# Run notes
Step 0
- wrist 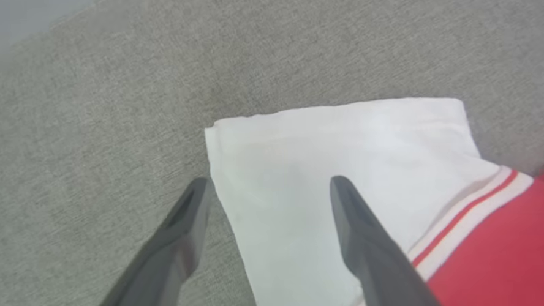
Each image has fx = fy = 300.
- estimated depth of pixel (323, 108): 0.16 meters
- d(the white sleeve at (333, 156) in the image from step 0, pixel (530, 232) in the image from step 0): 0.12 meters
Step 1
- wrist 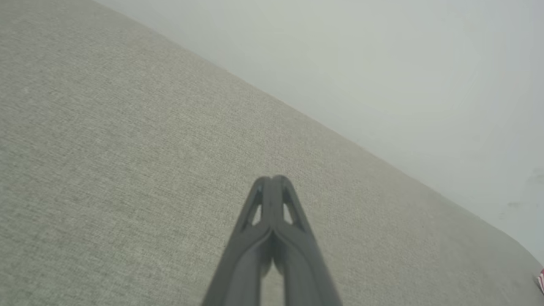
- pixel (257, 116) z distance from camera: 0.39 meters
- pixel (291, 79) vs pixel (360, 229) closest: pixel (360, 229)
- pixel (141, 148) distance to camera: 0.25 meters
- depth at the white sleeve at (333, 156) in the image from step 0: 0.15 meters
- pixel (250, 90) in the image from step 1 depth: 0.44 meters
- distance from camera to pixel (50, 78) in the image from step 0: 0.16 meters
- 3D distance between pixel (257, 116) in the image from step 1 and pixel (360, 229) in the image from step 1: 0.19 meters
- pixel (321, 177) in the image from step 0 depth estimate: 0.15 meters
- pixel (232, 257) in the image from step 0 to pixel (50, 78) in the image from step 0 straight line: 0.14 meters
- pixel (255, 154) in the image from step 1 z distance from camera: 0.32 meters
